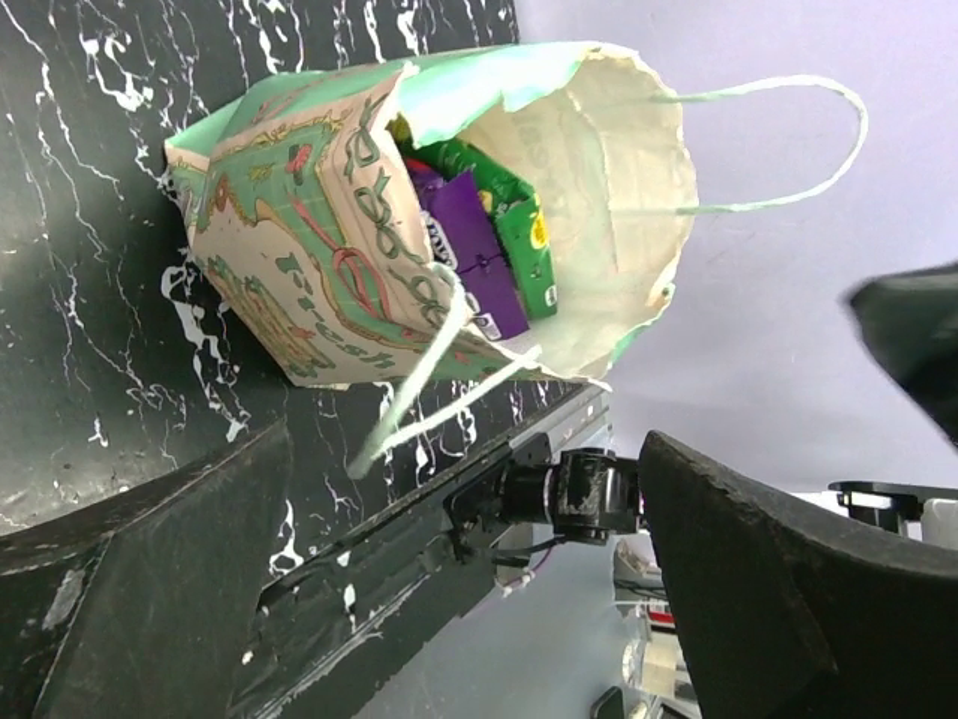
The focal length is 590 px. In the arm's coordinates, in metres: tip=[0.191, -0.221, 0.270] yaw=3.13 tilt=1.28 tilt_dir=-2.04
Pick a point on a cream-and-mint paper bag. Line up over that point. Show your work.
Cream-and-mint paper bag: at (297, 195)
Spot straight below the gripper: (45, 445)
Error right in the image ≈ 0.014 m
Error up in the image ≈ 0.094 m
Image right, in the arm's axes = (cos(yaw), sin(yaw)) = (cos(3.13), sin(3.13)) = (-1.000, 0.012)
Image up, in the arm's axes = (-sin(yaw), cos(yaw)) = (-0.012, -1.000)
Move = error right × image right + error up × image up = 0.014 × (-1.000, 0.012) + 0.094 × (-0.012, -1.000) = (-0.015, -0.094) m
New position = tip + move = (0.191, -0.221) + (-0.015, -0.094) = (0.176, -0.315) m
Distance to move = √((-0.015)² + (-0.094)²) = 0.095 m
Lined up already (within 0.02 m)? 0.095 ≥ 0.02, so no
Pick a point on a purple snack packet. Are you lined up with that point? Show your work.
Purple snack packet: at (460, 231)
Spot straight below the gripper: (45, 445)
Error right in the image ≈ 0.127 m
Error up in the image ≈ 0.118 m
Image right, in the arm's axes = (cos(yaw), sin(yaw)) = (cos(3.13), sin(3.13)) = (-1.000, 0.012)
Image up, in the arm's axes = (-sin(yaw), cos(yaw)) = (-0.012, -1.000)
Move = error right × image right + error up × image up = 0.127 × (-1.000, 0.012) + 0.118 × (-0.012, -1.000) = (-0.128, -0.116) m
New position = tip + move = (0.191, -0.221) + (-0.128, -0.116) = (0.063, -0.337) m
Distance to move = √((-0.128)² + (-0.116)²) = 0.173 m
Lined up (within 0.02 m)? 0.173 ≥ 0.02, so no
